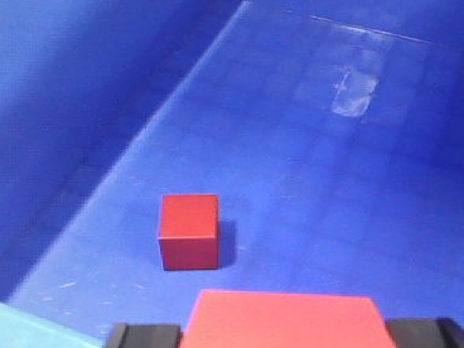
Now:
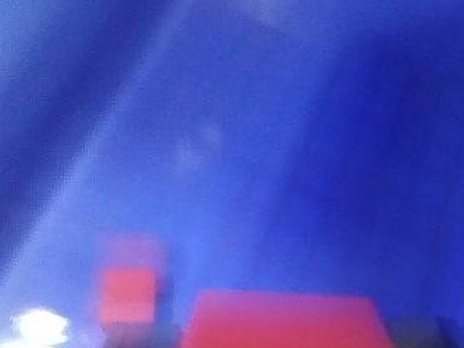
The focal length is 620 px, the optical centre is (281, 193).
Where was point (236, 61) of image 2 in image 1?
[292, 54]
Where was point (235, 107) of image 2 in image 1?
[293, 88]
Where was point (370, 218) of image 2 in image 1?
[442, 170]
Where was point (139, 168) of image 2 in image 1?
[200, 136]
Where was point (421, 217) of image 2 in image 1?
out of view
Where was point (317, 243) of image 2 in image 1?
[387, 193]
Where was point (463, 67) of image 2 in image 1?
out of view
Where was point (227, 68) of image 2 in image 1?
[284, 60]
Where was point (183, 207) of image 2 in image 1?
[245, 166]
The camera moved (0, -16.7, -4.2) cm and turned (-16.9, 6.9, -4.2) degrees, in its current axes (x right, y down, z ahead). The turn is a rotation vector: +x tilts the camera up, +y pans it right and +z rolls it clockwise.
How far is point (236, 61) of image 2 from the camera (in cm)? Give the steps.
Same point in image 1: (292, 54)
Lens distortion: small
With the camera's turn undone = (292, 54) rotated by (16.9, -6.9, 4.2) degrees = (232, -161)
Disparity in y = -161 - 61 = -222 px
Pixels from centre = -161 - 193 = -354 px
Depth = (focal length · move down - pixels from centre · move ahead) / disparity = (620 · (-16.7) - (-354) · (-4.2)) / (-222) = (-10354 - 1486.8) / (-222) = -11840.8 / (-222) = 53.3 cm
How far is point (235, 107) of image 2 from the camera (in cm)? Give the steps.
Same point in image 1: (293, 88)
Lens distortion: small
With the camera's turn undone = (293, 88) rotated by (16.9, -6.9, 4.2) degrees = (231, -119)
Disparity in y = -119 - 107 = -226 px
Pixels from centre = -119 - 193 = -312 px
Depth = (focal length · move down - pixels from centre · move ahead) / disparity = (620 · (-16.7) - (-312) · (-4.2)) / (-226) = (-10354 - 1310.4) / (-226) = -11664.4 / (-226) = 51.6 cm
